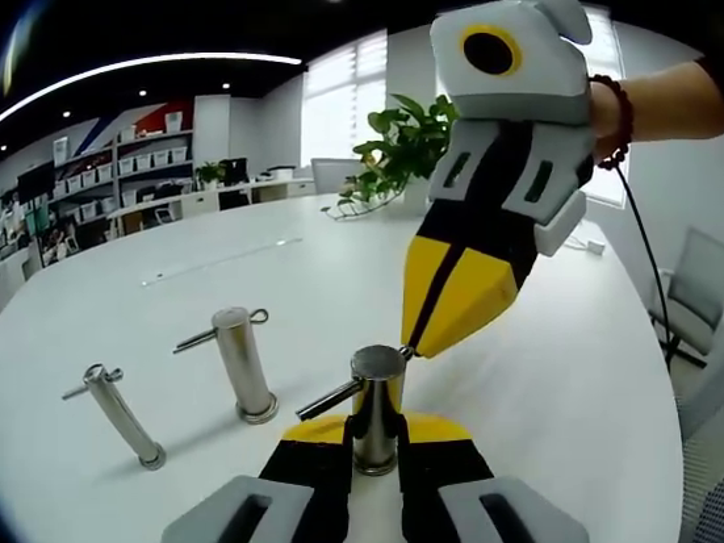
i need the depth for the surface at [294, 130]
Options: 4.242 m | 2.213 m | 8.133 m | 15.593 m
4.242 m
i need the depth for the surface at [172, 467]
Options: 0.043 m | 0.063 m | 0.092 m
0.092 m
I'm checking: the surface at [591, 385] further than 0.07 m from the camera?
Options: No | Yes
Yes
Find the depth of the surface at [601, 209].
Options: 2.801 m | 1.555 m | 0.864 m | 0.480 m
1.555 m
